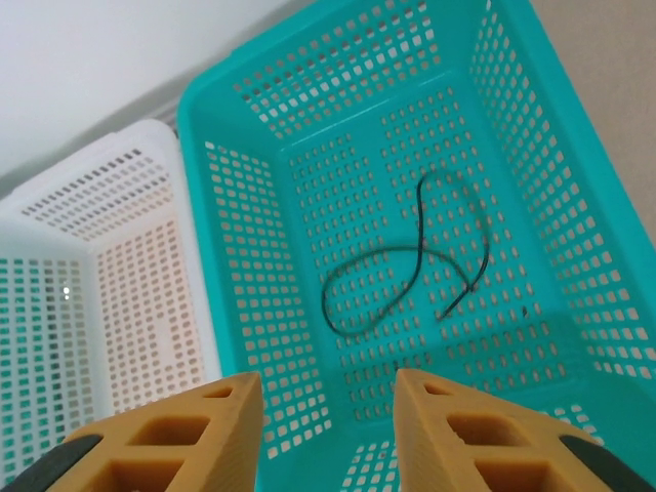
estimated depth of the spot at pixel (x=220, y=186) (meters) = 0.332
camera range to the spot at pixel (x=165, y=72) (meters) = 0.446
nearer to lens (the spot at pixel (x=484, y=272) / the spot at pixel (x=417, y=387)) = spot at pixel (x=417, y=387)
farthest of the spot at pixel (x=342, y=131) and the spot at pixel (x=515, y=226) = spot at pixel (x=342, y=131)
